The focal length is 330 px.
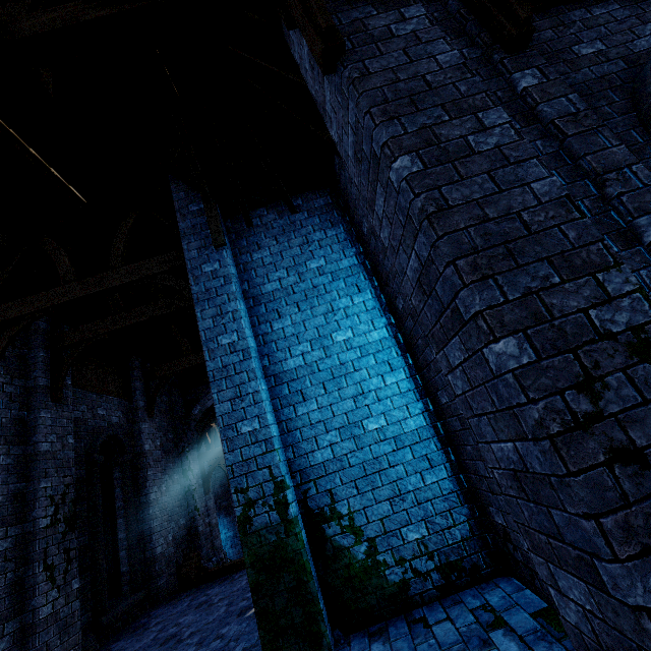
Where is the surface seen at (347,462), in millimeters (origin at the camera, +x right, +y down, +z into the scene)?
(333, 2085, 4961)

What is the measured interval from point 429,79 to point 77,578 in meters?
10.4

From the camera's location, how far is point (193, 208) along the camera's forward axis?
257 inches

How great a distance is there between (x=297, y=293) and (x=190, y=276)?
6.50ft

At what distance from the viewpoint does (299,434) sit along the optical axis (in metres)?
5.15

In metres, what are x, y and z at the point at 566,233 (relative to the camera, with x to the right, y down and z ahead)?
(1.59, -0.61, 2.15)

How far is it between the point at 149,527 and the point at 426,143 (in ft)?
39.2

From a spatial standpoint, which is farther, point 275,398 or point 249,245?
point 249,245

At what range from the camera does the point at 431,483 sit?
189 inches

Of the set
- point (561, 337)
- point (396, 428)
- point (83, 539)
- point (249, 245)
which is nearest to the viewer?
point (561, 337)

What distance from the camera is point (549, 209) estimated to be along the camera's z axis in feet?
7.30

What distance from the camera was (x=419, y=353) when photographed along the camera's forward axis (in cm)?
501

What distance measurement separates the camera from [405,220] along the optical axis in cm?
261

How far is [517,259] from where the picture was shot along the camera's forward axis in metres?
2.10

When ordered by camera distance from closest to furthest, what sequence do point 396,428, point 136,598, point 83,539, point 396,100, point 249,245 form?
point 396,100 → point 396,428 → point 249,245 → point 83,539 → point 136,598

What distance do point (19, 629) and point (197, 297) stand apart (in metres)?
6.66

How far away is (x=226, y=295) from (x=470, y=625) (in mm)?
5583

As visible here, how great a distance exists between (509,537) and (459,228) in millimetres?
3876

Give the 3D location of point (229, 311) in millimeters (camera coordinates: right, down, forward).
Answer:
(-1674, -239, 5668)

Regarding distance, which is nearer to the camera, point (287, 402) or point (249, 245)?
point (287, 402)

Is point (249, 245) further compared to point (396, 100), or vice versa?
point (249, 245)

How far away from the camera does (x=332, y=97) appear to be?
135 inches

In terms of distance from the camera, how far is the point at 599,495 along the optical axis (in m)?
1.61
